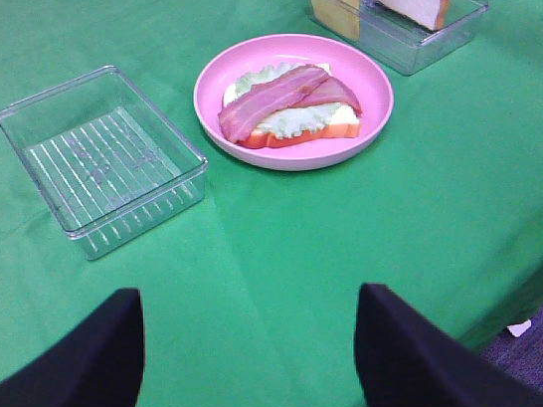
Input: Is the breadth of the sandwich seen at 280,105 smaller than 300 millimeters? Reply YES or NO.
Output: YES
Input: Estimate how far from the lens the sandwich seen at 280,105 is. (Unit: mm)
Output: Approximately 509 millimeters
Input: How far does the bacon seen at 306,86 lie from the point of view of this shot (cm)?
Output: Approximately 51.9 centimeters
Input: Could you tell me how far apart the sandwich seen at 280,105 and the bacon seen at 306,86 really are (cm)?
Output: Approximately 3.7 centimeters
